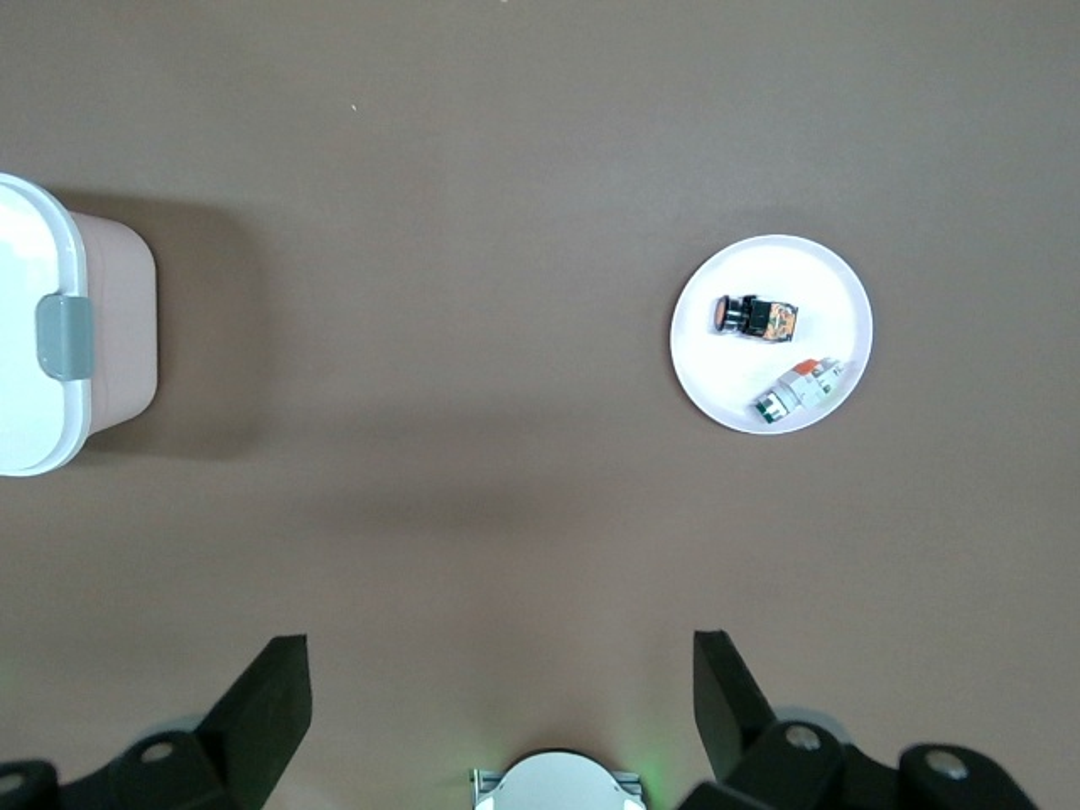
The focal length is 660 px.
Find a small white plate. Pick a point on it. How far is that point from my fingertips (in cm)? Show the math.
Where the fingertips would meet: at (500, 645), depth ≈ 16.4 cm
Small white plate: at (721, 370), depth ≈ 62.4 cm
Ahead = object depth - fingertip depth = 62.4 - 16.4 = 46.0 cm
Right of the fingertips ≈ 18.0 cm
Down from the fingertips ≈ -9.5 cm
Total distance = √(ahead² + right² + down²) = √(46.0² + 18.0² + (-9.5)²) = 50.3 cm
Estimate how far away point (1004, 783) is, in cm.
9.2
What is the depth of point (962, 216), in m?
0.59
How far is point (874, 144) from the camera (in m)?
0.59
